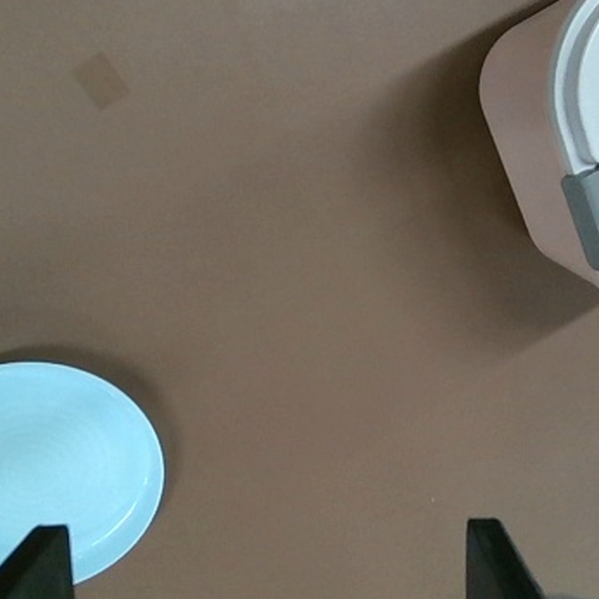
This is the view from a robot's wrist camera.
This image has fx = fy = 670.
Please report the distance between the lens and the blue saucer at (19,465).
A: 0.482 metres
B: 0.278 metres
A
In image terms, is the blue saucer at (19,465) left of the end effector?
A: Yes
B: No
A
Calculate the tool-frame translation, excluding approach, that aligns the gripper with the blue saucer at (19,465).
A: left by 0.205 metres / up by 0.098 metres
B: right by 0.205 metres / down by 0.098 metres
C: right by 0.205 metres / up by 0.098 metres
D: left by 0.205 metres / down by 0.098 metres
D
